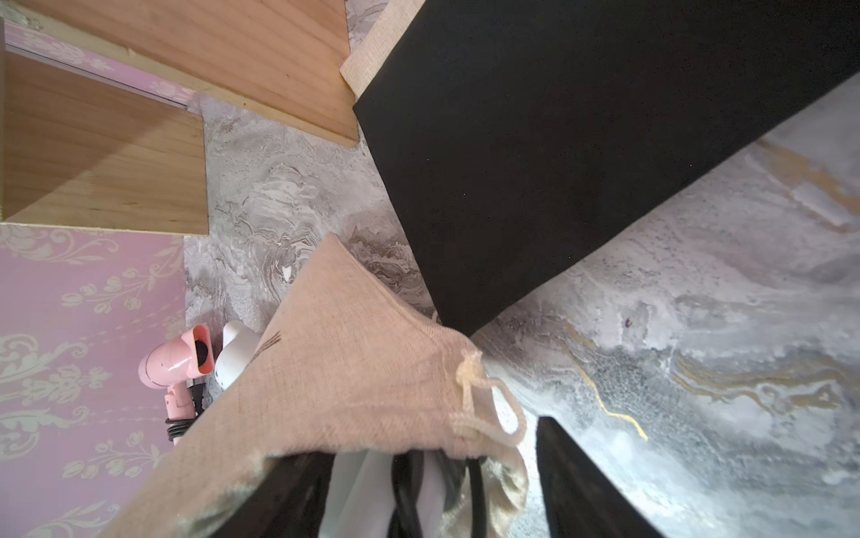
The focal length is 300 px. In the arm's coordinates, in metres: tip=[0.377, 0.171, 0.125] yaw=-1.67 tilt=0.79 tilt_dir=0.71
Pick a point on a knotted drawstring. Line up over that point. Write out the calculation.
Knotted drawstring: pixel (467, 424)
Spot straight below the gripper: (452, 422)
Gap right in the picture ≈ 0.002 m
Gap up in the picture ≈ -0.003 m
Picture right, in the arm's axes = (cos(yaw), sin(yaw)) = (cos(-1.67), sin(-1.67)) = (-0.099, -0.995)
Picture up, in the arm's axes = (-sin(yaw), cos(yaw)) = (0.995, -0.099)
Move = gap right * picture right + gap up * picture up = 0.002 * (-0.099, -0.995) + (-0.003) * (0.995, -0.099) = (-0.003, -0.002) m
Target = tip + move = (0.377, 0.171) + (-0.003, -0.002) = (0.374, 0.169) m
Length of the move = sqrt((-0.003)^2 + (-0.002)^2) = 0.004 m
Lined up before moving (within 0.02 m)? 0.004 < 0.02, so yes
